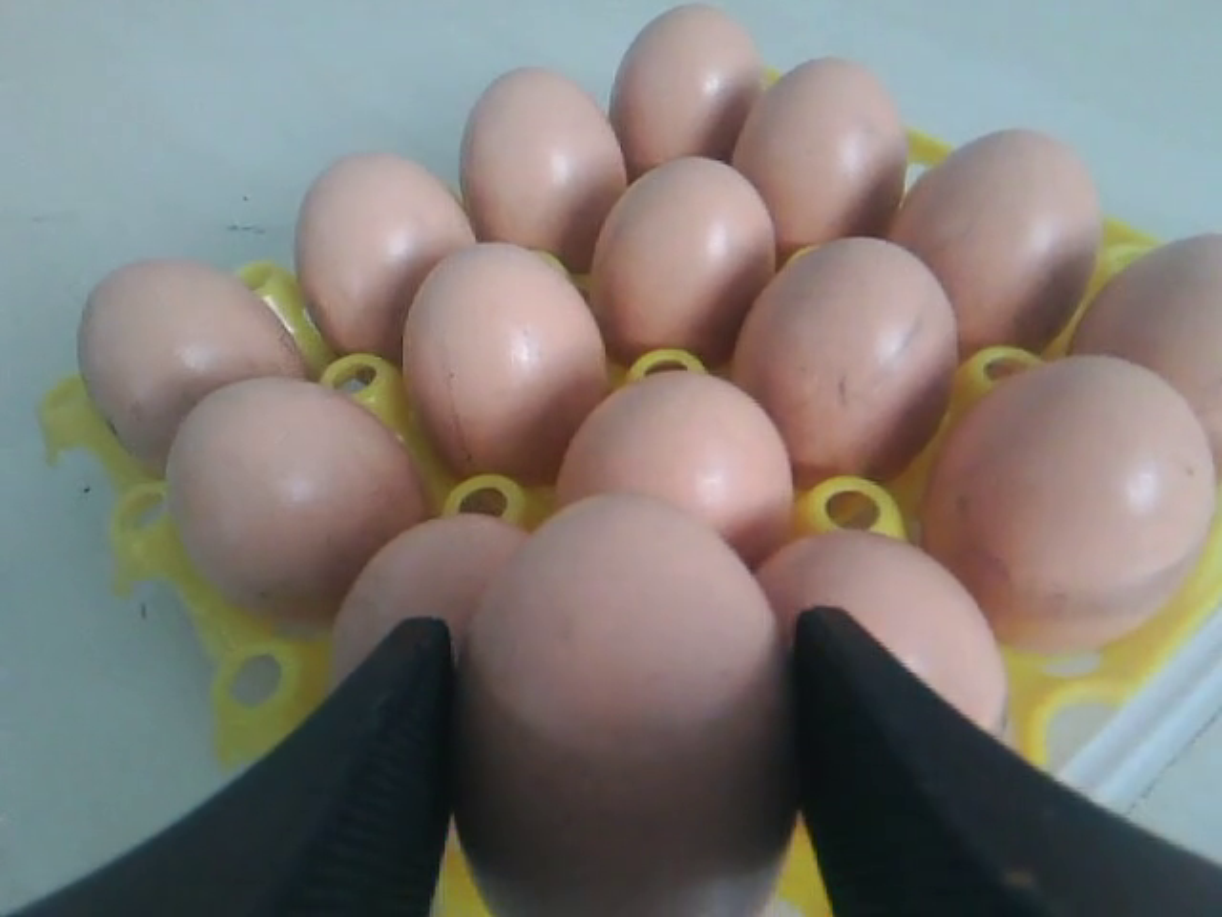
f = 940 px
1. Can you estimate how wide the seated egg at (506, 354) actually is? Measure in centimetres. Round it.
4 centimetres.
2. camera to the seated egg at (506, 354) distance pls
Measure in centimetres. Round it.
18 centimetres.
